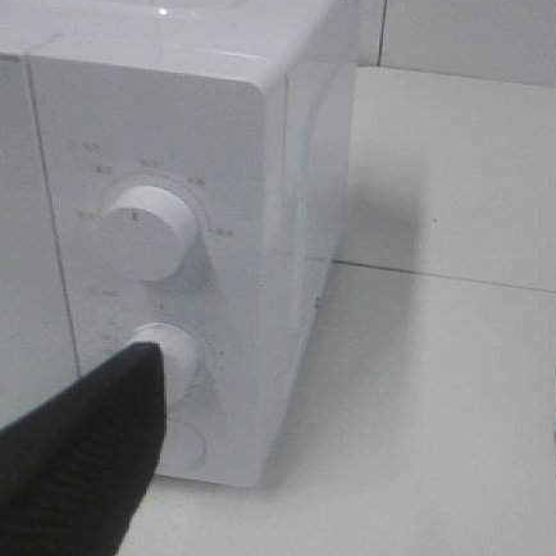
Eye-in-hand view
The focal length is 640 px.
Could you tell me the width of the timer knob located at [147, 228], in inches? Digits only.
1.6

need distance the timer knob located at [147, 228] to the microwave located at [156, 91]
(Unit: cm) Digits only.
5.5

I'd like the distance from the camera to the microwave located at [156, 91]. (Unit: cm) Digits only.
24.5

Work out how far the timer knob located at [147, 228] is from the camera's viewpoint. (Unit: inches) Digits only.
10.2

